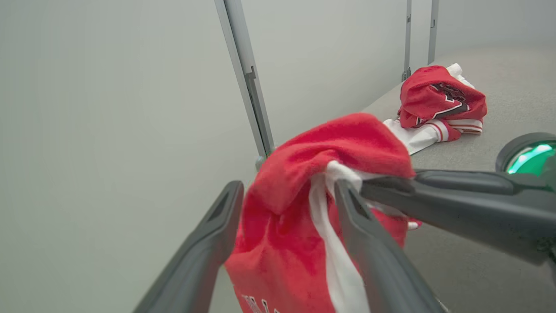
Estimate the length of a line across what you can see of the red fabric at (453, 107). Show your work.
Actual size ~ 13.8 cm
Edge pixels: (401, 89), (482, 117)
Apparent size = sqrt((482 - 401)**2 + (117 - 89)**2) = 86 px
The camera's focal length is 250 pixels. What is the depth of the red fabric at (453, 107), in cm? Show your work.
Distance from the camera = focal length * actual size / apparent size = 250 * 13.8 / 86 = 40.1 cm
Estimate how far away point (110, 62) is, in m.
0.449
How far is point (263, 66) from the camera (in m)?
0.717
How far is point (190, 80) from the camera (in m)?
0.569
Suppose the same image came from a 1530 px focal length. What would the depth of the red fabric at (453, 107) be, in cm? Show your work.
Distance from the camera = focal length * actual size / apparent size = 1530 * 13.8 / 86 = 245.5 cm
